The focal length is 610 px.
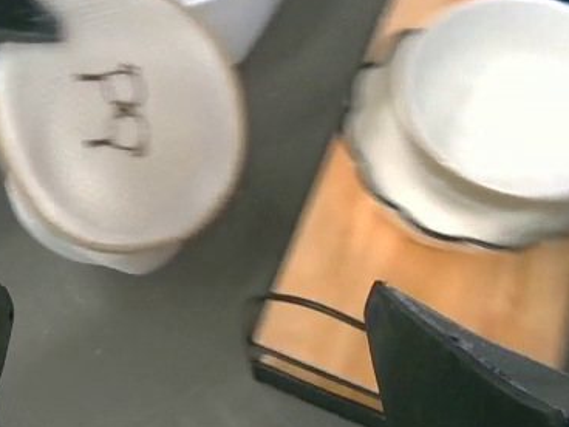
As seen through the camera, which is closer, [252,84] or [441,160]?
[441,160]

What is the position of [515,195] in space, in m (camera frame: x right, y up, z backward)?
(0.102, 0.008, -0.287)

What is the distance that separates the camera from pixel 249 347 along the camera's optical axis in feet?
1.639

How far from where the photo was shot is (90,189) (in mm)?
331

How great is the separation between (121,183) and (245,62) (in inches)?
11.69

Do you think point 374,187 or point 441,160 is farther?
point 374,187

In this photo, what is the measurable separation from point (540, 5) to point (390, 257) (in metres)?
0.152

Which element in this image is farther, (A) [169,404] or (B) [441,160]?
(A) [169,404]

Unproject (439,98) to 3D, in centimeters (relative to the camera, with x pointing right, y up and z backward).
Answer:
(7.7, 5.8, -31.8)

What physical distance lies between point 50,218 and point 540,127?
0.252 meters

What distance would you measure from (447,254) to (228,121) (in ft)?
0.508

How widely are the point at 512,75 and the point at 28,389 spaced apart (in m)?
0.425

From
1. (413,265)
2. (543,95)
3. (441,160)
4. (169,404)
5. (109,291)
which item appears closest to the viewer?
(441,160)

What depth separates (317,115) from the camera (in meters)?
0.582

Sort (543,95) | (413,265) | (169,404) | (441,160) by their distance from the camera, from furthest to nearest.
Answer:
(169,404), (413,265), (543,95), (441,160)

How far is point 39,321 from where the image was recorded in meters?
0.505

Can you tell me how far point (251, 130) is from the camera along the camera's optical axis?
1.892 feet

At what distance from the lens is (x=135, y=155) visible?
0.353 m

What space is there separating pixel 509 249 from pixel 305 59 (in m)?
0.351

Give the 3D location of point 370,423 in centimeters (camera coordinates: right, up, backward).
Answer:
(6.3, -15.7, -46.4)

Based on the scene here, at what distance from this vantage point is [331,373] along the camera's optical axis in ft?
1.080

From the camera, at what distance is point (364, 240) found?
1.174 feet

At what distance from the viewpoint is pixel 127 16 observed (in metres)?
0.345
